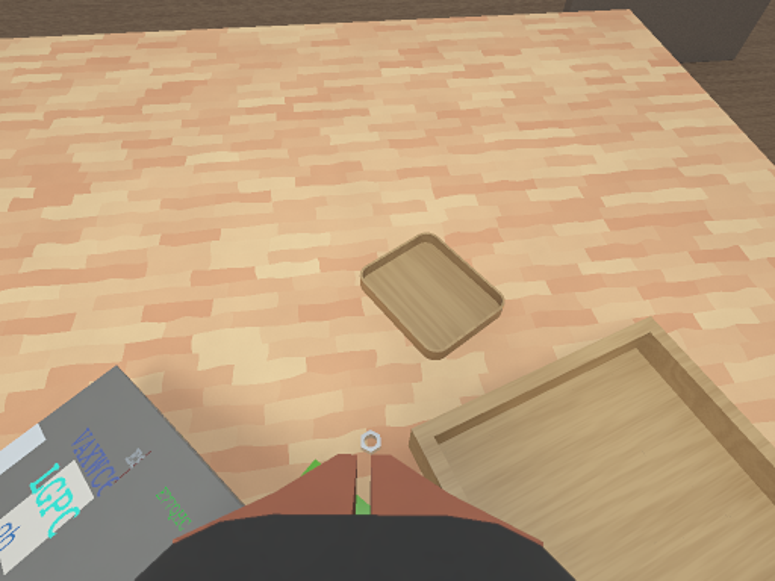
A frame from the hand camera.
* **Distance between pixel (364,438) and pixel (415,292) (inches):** 4
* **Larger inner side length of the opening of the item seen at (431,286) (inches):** 3
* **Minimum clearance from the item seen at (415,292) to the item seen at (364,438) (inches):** 2
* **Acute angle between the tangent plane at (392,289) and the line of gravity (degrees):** 90
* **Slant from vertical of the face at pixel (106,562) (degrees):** 65
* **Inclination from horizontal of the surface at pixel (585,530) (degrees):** 0
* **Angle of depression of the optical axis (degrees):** 54
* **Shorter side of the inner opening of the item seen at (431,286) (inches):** 2
